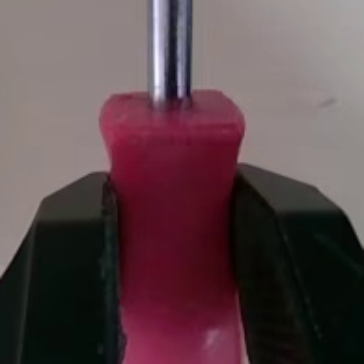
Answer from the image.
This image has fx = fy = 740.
Query: What's the depth to the surface at <238, 206>?
Result: Approximately 9.4 cm.
Query: What's the depth to the surface at <92, 225>?
Result: Approximately 7.6 cm.
Query: What's the depth to the surface at <47, 288>?
Result: Approximately 7.0 cm.
Query: What's the depth to the surface at <2, 284>?
Result: Approximately 7.4 cm.
Query: What's the depth to the surface at <138, 178>?
Result: Approximately 9.1 cm.
Query: What's the depth to the surface at <183, 215>?
Result: Approximately 9.3 cm.
Query: What's the range from the camera to the surface at <163, 4>?
Result: Somewhere near 9.5 cm.
Query: Please determine how far apart the surface at <47, 288> and the surface at <238, 206> are.
Result: I'd say 3.2 cm.
